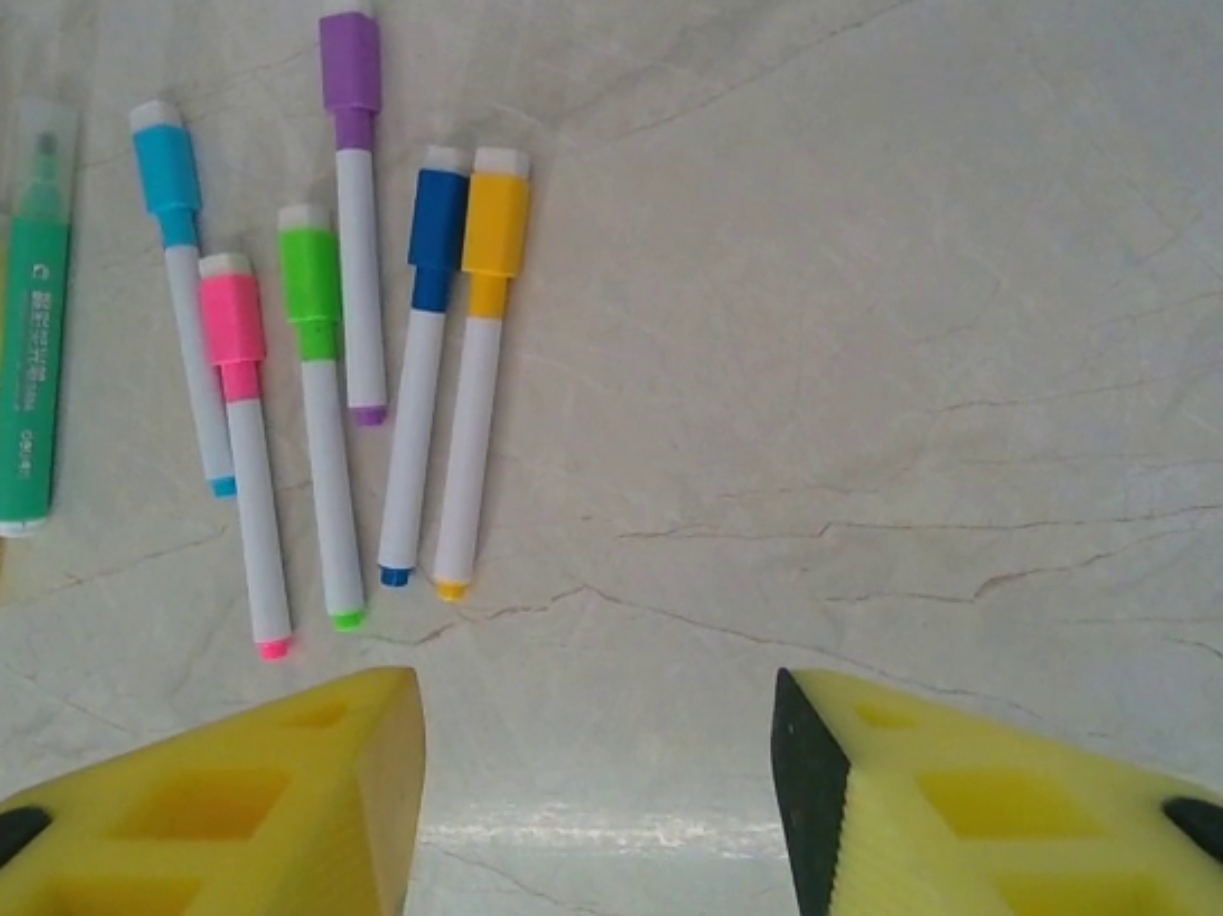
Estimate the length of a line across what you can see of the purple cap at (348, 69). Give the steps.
Physical span ≈ 1.4 cm
Edges: (323, 72), (379, 67)
Span in pixels = √((379 − 323)² + (72 − 67)²) = 56 px
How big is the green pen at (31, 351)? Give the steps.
Physical span ≈ 13.6 cm
Edges: (21, 535), (45, 101)
Span in pixels = √((45 − 21)² + (535 − 101)²) = 435 px
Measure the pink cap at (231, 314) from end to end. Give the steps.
Physical span ≈ 4.1 cm
Edges: (223, 254), (244, 400)
Span in pixels = √((244 − 223)² + (400 − 254)²) = 148 px
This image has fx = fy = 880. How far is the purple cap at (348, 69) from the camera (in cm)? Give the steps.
Distance from the camera = focal length × physical span ÷ span in pixels = 880 × 1.4 ÷ 56 = 22.0 cm
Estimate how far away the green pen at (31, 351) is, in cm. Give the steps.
Distance from the camera = focal length × physical span ÷ span in pixels = 880 × 13.6 ÷ 435 = 27.5 cm
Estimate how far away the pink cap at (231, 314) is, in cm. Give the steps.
Distance from the camera = focal length × physical span ÷ span in pixels = 880 × 4.1 ÷ 148 = 24.4 cm
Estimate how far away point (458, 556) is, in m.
0.224
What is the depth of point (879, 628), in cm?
19.8
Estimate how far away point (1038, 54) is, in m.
0.184
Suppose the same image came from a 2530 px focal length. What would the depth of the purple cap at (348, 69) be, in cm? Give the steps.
Distance from the camera = focal length × physical span ÷ span in pixels = 2530 × 1.4 ÷ 56 = 63.2 cm
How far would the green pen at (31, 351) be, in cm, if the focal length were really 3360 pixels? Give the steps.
Distance from the camera = focal length × physical span ÷ span in pixels = 3360 × 13.6 ÷ 435 = 105.0 cm
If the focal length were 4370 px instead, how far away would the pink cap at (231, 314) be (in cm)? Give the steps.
Distance from the camera = focal length × physical span ÷ span in pixels = 4370 × 4.1 ÷ 148 = 121.1 cm
